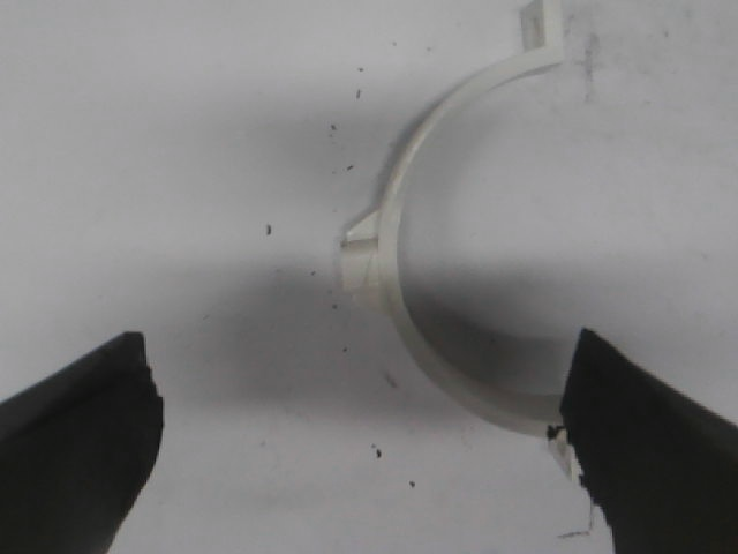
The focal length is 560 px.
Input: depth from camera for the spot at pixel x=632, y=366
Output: The spot at pixel x=632, y=366 sits about 9 cm away.
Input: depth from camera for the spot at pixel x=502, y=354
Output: The spot at pixel x=502, y=354 sits about 20 cm away.
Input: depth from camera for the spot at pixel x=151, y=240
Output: The spot at pixel x=151, y=240 sits about 19 cm away.
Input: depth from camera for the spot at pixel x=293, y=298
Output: The spot at pixel x=293, y=298 sits about 19 cm away.
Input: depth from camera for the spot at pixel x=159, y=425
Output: The spot at pixel x=159, y=425 sits about 10 cm away.
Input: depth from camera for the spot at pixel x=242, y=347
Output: The spot at pixel x=242, y=347 sits about 19 cm away.
